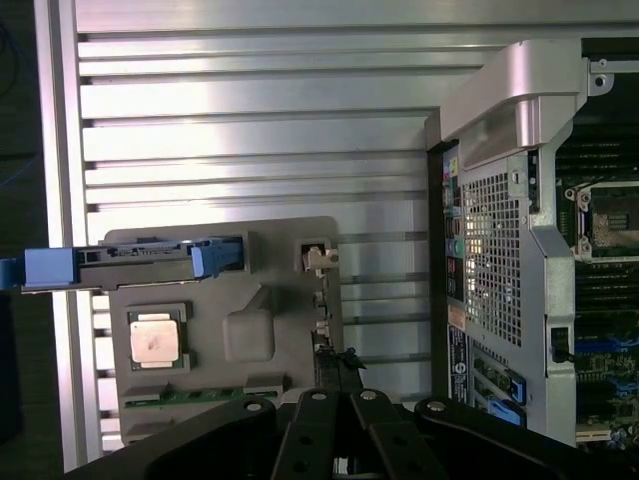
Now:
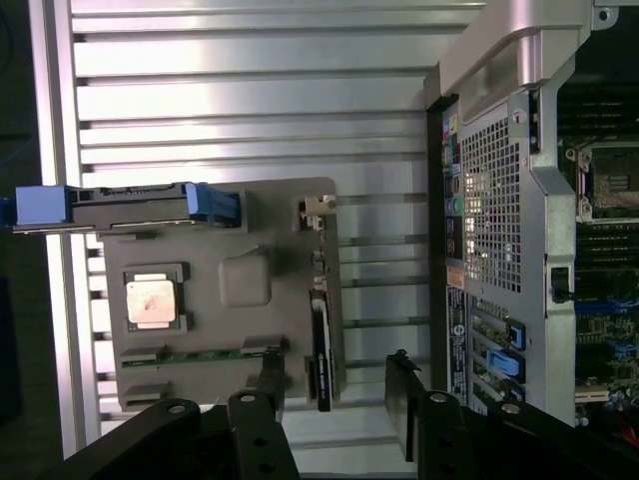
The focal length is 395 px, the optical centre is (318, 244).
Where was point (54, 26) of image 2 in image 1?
[61, 69]
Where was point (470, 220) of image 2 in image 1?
[471, 261]
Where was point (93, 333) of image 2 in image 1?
[96, 371]
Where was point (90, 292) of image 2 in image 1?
[94, 330]
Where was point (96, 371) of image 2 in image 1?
[99, 408]
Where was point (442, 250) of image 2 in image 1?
[443, 289]
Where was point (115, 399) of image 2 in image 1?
[118, 437]
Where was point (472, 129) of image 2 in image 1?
[473, 176]
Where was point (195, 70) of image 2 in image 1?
[199, 111]
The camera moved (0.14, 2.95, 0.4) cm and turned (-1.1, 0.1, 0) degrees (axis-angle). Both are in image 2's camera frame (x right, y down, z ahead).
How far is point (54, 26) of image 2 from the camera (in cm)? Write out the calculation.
Same point in image 1: (61, 69)
Lens distortion: small
Without the rotation = (61, 69) rotated by (1.1, -0.1, 0) degrees = (58, 60)
Disparity in y = 60 - 26 = 34 px
Pixels from centre = 60 - 244 = -184 px
Depth = (focal length * move down - pixels from centre * move ahead) / disparity = (395 * 2.95 - (-184) * 0.4) / 34 = (1165.25 - (-73.6)) / 34 = 1238.85 / 34 = 36.4 cm
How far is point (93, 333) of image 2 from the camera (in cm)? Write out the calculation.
Same point in image 1: (96, 371)
Lens distortion: small
Without the rotation = (96, 371) rotated by (1.1, -0.1, 0) degrees = (96, 363)
Disparity in y = 363 - 333 = 30 px
Pixels from centre = 363 - 244 = 119 px
Depth = (focal length * move down - pixels from centre * move ahead) / disparity = (395 * 2.95 - 119 * 0.4) / 30 = (1165.25 - 47.6) / 30 = 1117.65 / 30 = 37.3 cm
